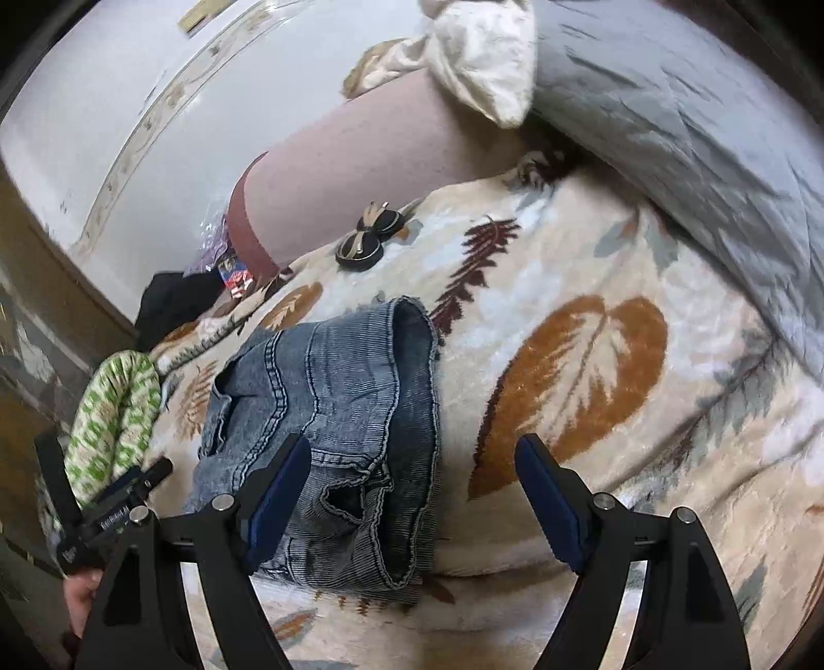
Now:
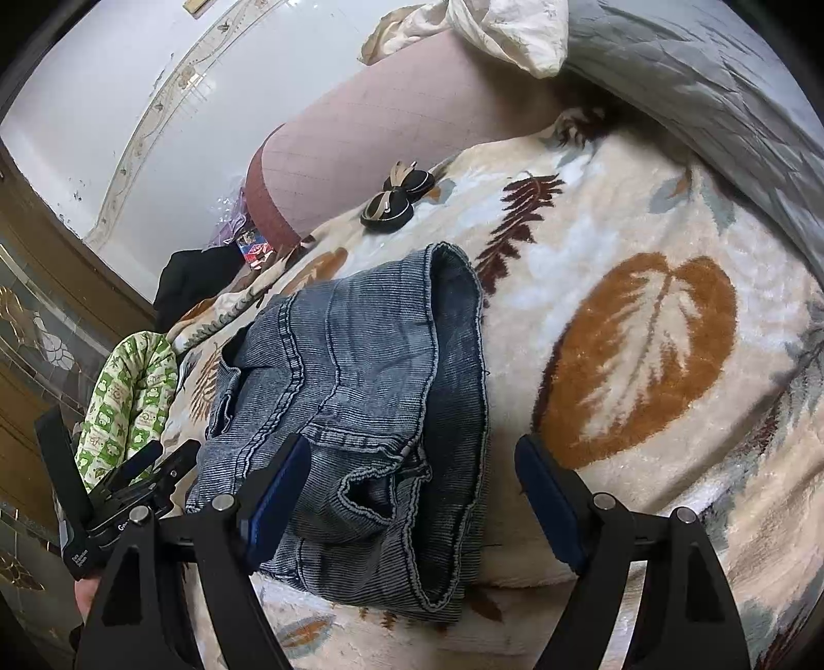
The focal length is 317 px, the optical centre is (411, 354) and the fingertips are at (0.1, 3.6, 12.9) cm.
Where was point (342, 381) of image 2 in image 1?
[320, 409]
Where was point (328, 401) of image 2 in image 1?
[309, 426]
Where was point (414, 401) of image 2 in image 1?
[379, 427]
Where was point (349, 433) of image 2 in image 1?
[327, 453]
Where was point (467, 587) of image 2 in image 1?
[424, 576]
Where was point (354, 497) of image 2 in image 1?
[333, 502]
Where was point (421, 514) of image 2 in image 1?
[385, 515]
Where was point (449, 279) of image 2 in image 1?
[409, 325]
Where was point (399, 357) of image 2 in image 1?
[367, 391]
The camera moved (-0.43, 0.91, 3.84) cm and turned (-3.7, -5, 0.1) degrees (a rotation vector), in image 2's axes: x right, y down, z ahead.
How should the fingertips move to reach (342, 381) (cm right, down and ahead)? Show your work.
Same point in image 1: (320, 409)
Lens distortion: small
Corrected for the turn = (320, 409) rotated by (3.7, 5, -0.1) degrees = (350, 387)
Disparity in x = 350 - 342 = 8 px, too small to triangulate
Depth ≈ 19.6 cm
Right of the camera = (x - centre x) * depth / focal length = (342 - 411) * 19.6 / 317 = -4.3 cm
Down from the camera = (y - centre y) * depth / focal length = (381 - 354) * 19.6 / 317 = 1.7 cm
From the fingertips = (right, down, depth) - fingertips = (-4.3, 1.7, 19.6) - (0.1, 3.6, 12.9) = (-4.4, -1.9, 6.7) cm
If I closed now, would that point be between the fingertips? no
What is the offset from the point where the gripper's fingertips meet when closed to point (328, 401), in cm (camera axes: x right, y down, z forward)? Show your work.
Same point in image 1: (309, 426)
Lens distortion: too large to triangulate
Depth ≈ 18.5 cm
Right of the camera ≈ -5.0 cm
Down from the camera ≈ 2.9 cm
From the fingertips = (right, down, depth) - fingertips = (-5.0, 2.9, 18.5) - (0.1, 3.6, 12.9) = (-5.1, -0.7, 5.6) cm
If I closed now, would that point be between the fingertips? no
